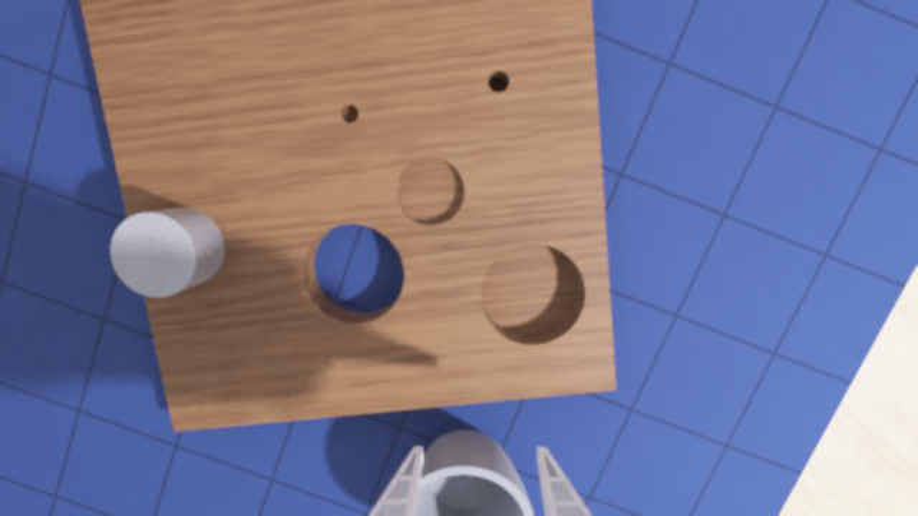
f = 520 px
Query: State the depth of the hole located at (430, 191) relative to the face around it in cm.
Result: 0.4 cm
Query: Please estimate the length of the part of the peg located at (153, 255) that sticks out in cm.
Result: 2.1 cm
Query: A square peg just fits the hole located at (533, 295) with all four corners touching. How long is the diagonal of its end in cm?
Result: 4.0 cm
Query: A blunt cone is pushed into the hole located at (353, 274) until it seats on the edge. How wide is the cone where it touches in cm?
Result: 3.9 cm
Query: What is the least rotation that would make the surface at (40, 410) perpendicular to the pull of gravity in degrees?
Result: 0 degrees
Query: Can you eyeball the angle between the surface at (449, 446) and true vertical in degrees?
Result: 11 degrees
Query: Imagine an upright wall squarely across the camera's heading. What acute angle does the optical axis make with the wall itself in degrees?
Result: 10 degrees
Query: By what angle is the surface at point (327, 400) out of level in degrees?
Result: 0 degrees
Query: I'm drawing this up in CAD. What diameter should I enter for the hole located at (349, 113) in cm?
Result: 0.7 cm
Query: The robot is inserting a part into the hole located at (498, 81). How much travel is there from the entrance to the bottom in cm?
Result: 1.2 cm
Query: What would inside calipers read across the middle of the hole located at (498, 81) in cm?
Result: 0.8 cm
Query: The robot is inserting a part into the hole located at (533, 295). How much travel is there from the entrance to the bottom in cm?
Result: 1.2 cm
